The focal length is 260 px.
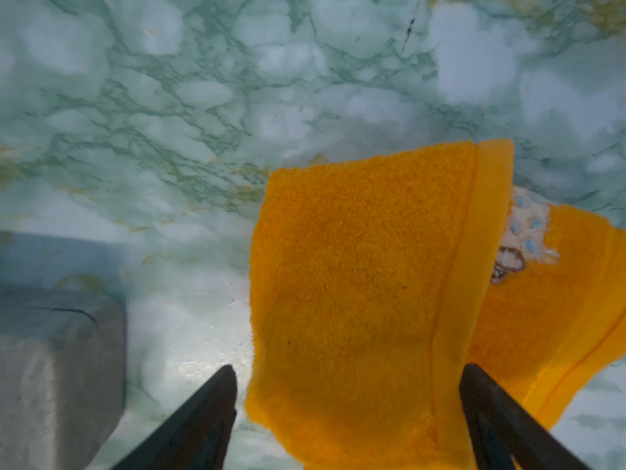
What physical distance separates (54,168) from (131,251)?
4.6 centimetres

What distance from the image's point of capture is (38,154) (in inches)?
5.21

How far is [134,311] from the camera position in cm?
14.1

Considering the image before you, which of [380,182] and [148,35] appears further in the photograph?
[148,35]

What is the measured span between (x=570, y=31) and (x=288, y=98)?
15.1 cm

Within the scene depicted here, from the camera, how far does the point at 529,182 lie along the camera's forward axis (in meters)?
0.130

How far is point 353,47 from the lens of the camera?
0.124 meters

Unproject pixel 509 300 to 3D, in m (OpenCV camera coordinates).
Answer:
(0.083, 0.026, 0.101)

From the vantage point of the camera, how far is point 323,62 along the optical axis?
12.5 centimetres

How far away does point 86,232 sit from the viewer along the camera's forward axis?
0.136m

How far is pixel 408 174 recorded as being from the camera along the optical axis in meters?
0.099

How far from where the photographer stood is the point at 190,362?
0.144 metres

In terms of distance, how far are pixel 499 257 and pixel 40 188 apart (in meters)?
0.203

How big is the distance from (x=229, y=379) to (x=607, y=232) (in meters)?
0.154

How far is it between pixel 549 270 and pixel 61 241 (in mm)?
217

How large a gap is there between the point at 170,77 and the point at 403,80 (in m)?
0.110

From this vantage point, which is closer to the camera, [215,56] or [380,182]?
[380,182]

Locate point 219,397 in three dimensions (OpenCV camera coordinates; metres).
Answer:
(-0.027, 0.046, 0.084)

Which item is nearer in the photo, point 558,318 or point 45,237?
point 558,318

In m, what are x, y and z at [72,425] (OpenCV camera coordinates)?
(-0.094, 0.070, 0.118)

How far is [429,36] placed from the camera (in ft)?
0.403
